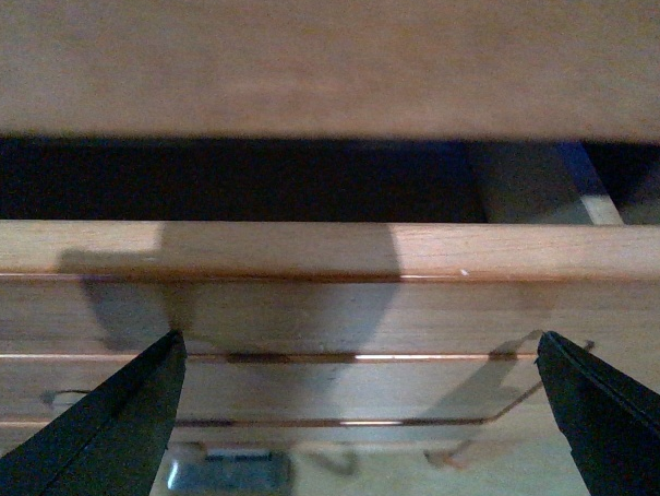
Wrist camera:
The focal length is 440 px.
Point 64,480 sits 6.1 cm from the camera.
Point 229,351 sits 11.0 cm from the camera.
Point 159,331 sits 9.8 cm from the camera.
Point 484,249 sits 8.6 cm from the camera.
Point 282,95 sits 7.9 cm from the camera.
Point 290,396 sits 13.8 cm from the camera.
The depth of point 308,259 is 8.2 cm.
